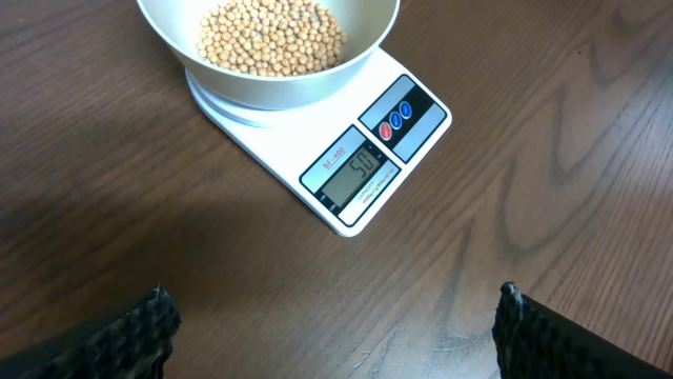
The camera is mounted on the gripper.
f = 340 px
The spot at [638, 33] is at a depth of 40.2 centimetres.
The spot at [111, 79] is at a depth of 28.9 centimetres.
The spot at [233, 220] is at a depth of 26.3 centimetres.
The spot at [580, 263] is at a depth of 29.1 centimetres.
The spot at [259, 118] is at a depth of 25.2 centimetres.
